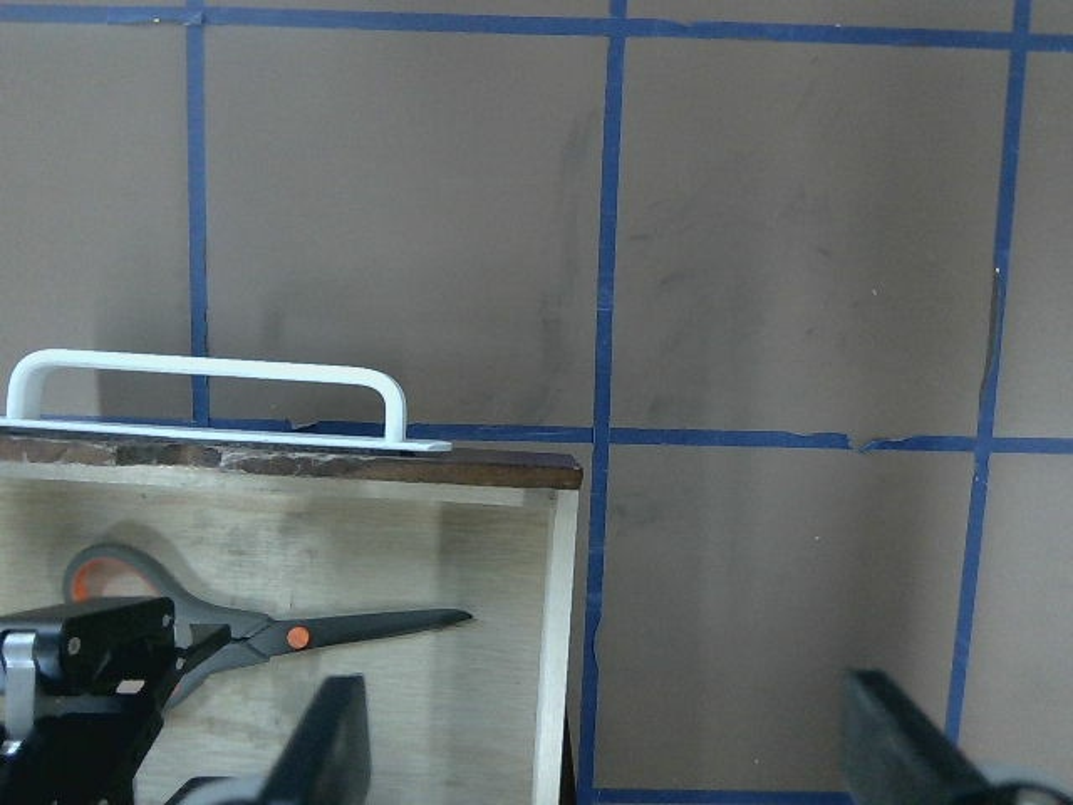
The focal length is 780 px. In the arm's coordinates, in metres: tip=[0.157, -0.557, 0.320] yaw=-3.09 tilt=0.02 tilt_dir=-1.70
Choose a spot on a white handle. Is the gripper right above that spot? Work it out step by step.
White handle: pixel (36, 368)
Spot straight below the gripper: (568, 517)
Offset right in the image: about -0.223 m
Offset up in the image: about 0.067 m
Image right, in the arm's axes = (cos(yaw), sin(yaw)) = (cos(-3.09), sin(-3.09)) = (-0.999, -0.052)
Image up, in the arm's axes = (-sin(yaw), cos(yaw)) = (0.052, -0.999)
Move = offset right * image right + offset up * image up = -0.223 * (-0.999, -0.052) + 0.067 * (0.052, -0.999) = (0.226, -0.055) m
Target = tip + move = (0.157, -0.557) + (0.226, -0.055) = (0.383, -0.612) m
Length of the move = sqrt(0.226^2 + (-0.055)^2) = 0.233 m
Lined up (within 0.02 m)? 0.233 >= 0.02, so no
